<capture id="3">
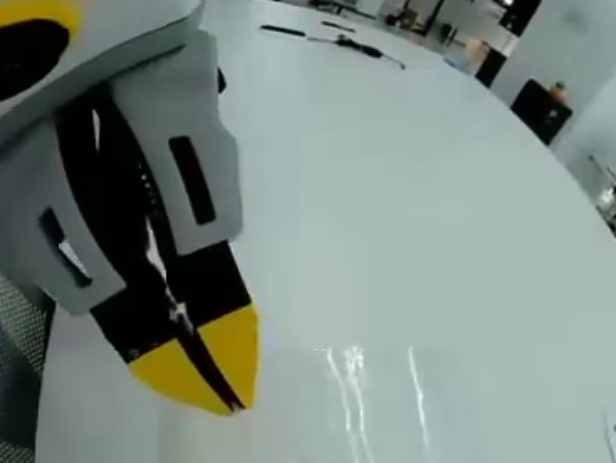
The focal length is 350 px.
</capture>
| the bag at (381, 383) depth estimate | 0.243m |
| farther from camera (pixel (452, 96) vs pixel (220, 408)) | pixel (452, 96) |
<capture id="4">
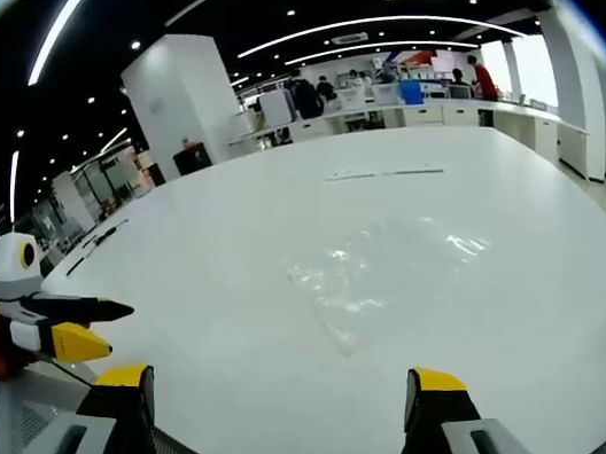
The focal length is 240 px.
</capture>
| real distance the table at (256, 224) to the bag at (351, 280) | 0.259m |
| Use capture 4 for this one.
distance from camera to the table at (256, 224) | 0.478m |
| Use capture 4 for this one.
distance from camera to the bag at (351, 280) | 0.279m |
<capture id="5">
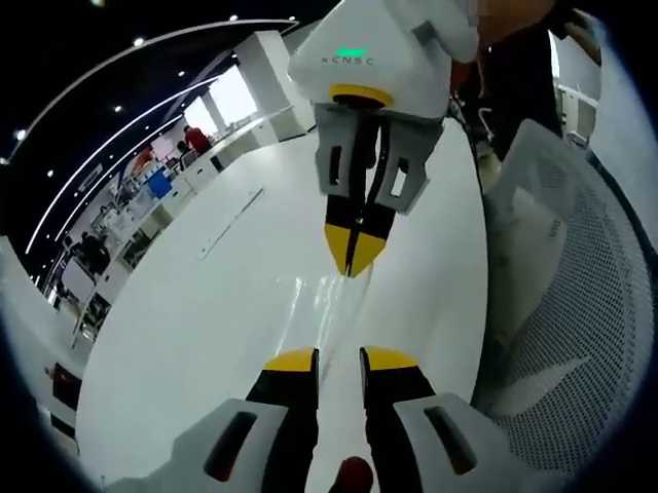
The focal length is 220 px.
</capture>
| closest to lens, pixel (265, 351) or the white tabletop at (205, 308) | pixel (265, 351) |
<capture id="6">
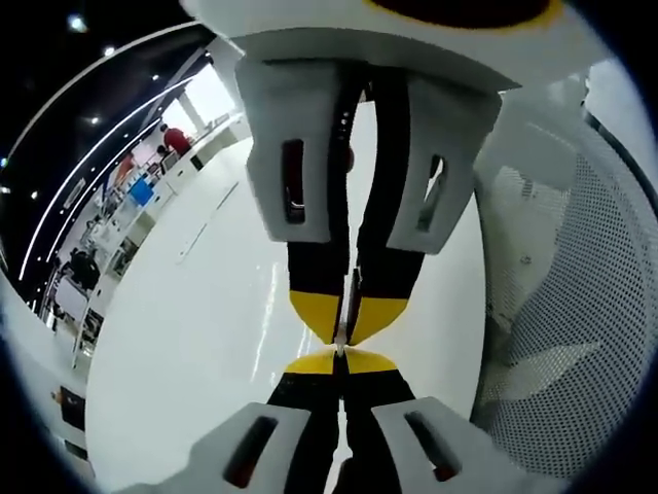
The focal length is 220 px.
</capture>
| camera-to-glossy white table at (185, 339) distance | 0.274m |
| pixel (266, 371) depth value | 0.206m |
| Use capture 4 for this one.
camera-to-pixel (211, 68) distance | 2.386m |
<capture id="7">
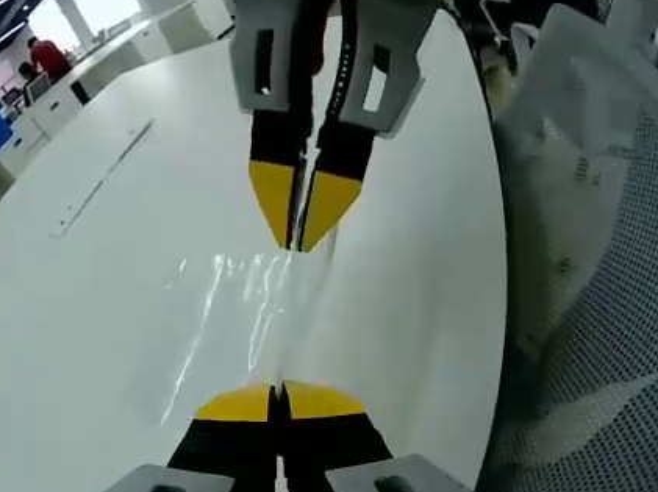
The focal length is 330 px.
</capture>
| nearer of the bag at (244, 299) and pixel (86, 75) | the bag at (244, 299) |
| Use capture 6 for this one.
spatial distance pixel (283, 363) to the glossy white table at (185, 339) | 0.204m |
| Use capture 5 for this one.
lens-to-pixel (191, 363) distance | 0.269m |
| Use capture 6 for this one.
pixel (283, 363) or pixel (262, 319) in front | pixel (283, 363) |
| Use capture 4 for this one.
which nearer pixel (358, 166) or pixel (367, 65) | pixel (358, 166) |
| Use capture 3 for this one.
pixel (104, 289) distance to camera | 0.096m |
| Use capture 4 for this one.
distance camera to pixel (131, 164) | 4.548m |
